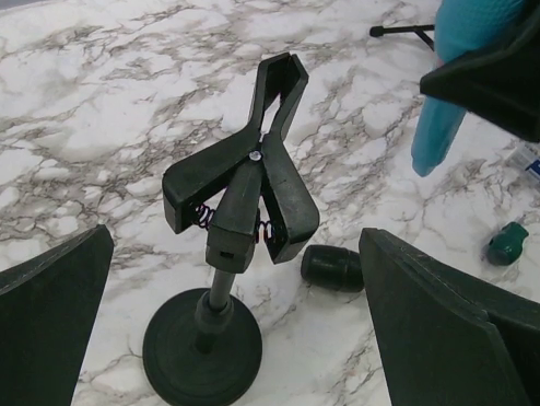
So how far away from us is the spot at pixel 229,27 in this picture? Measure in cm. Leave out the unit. 62.7
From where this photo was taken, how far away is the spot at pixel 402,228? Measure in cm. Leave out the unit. 51.1
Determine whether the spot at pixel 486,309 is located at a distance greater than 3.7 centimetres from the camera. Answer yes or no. Yes.
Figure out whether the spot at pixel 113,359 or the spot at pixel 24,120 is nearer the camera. spot at pixel 113,359
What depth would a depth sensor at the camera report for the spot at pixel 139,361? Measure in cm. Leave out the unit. 38.8
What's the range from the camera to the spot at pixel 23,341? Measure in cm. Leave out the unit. 9.2
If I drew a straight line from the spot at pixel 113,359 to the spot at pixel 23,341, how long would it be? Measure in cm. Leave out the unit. 32.3
